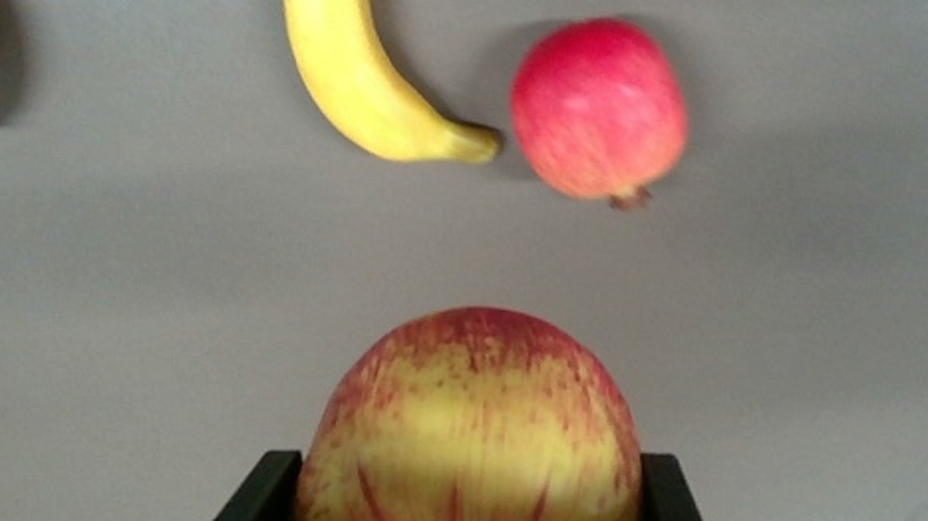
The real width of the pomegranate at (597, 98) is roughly 73 mm.
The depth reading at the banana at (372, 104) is 346 mm.
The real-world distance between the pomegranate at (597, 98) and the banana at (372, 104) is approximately 104 mm.
